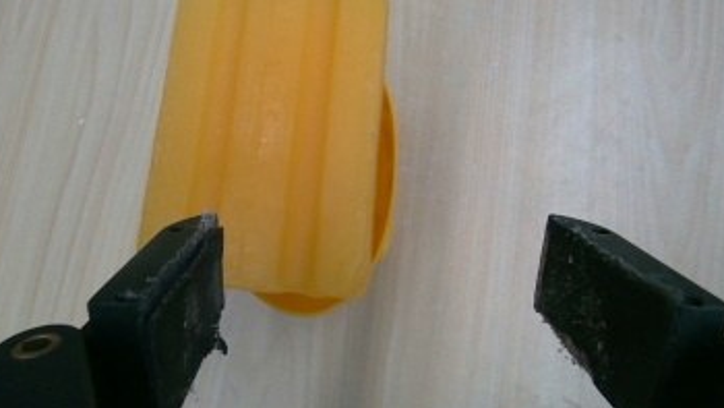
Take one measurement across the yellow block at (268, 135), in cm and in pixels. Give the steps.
Actual size ≈ 7.8 cm
Edges: (157, 129), (394, 142)
Size in the image = √((394 - 157)² + (142 - 129)²) = 237 px
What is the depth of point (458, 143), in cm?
21.7
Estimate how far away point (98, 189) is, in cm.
23.6
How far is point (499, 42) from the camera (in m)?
0.223
